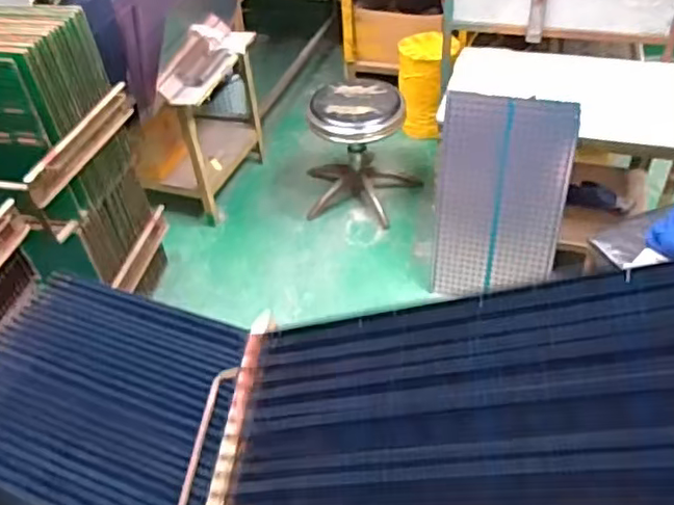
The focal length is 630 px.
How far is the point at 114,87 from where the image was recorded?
4.962 feet

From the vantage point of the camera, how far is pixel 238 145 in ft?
7.06

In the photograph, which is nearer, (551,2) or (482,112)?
(482,112)

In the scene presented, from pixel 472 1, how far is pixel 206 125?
89.9 cm

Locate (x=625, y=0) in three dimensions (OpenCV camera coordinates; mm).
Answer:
(782, -683, 1697)

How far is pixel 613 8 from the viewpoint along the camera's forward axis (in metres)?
1.73

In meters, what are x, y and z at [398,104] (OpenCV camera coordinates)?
(0.189, -0.452, 1.912)

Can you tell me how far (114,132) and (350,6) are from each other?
3.979 feet

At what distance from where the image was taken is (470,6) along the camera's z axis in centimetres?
176.0

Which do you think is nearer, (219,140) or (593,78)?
(593,78)

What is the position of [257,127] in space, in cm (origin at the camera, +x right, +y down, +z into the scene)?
(-27.3, -43.0, 215.1)

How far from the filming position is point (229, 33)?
6.424ft

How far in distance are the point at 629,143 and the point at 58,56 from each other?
1.29 meters

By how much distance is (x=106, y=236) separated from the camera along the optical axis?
5.195 feet

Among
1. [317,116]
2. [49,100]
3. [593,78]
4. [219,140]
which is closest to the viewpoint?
[49,100]

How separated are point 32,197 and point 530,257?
1208 millimetres

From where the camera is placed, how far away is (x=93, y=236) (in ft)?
4.99

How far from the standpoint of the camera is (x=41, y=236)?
1.39 meters

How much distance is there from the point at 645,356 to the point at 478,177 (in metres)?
1.31

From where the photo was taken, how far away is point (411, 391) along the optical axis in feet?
1.35

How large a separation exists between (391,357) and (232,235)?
1606mm

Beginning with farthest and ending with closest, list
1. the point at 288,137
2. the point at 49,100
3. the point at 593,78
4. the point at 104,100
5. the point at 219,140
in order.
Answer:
the point at 288,137 → the point at 219,140 → the point at 593,78 → the point at 104,100 → the point at 49,100
